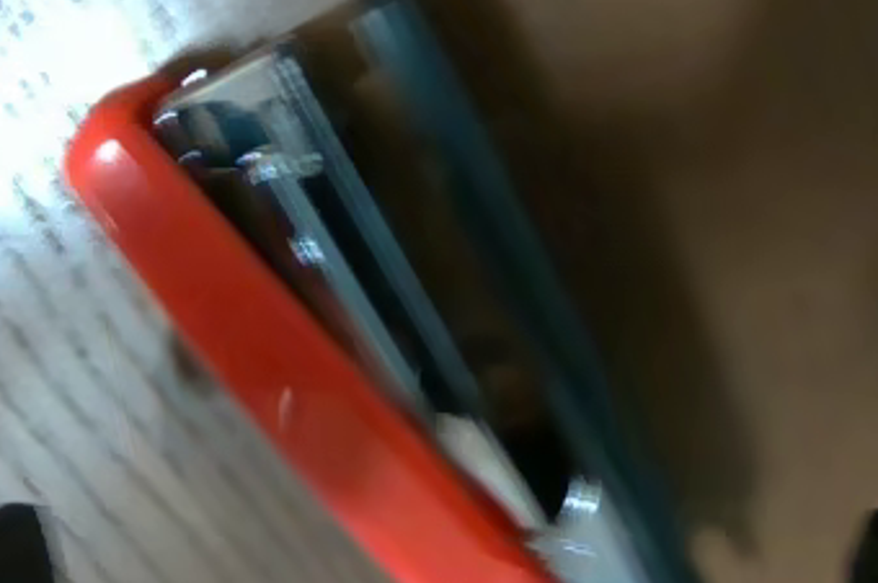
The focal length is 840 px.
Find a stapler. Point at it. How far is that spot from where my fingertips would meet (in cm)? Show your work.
Where the fingertips would meet: at (434, 556), depth ≈ 9.5 cm
Stapler: at (290, 179), depth ≈ 8.6 cm
Ahead = object depth − fingertip depth = 8.6 − 9.5 = -0.9 cm
Right of the fingertips ≈ -1.5 cm
Down from the fingertips ≈ -4.2 cm
Straight-line distance = √(ahead² + right² + down²) = √((-0.9)² + (-1.5)² + (-4.2)²) = 4.5 cm
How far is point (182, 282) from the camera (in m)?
0.086
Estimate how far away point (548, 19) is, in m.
0.096
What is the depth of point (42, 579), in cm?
9.5
